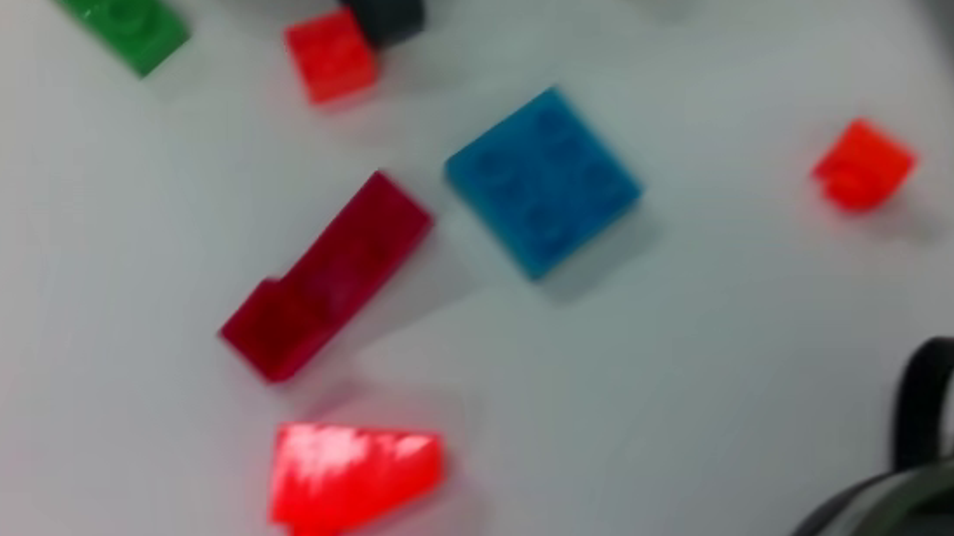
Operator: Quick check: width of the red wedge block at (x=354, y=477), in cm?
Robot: 1.9 cm.
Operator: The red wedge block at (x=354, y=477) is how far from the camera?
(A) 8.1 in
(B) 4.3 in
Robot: A
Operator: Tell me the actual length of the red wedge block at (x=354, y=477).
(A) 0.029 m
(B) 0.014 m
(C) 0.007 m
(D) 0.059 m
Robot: A
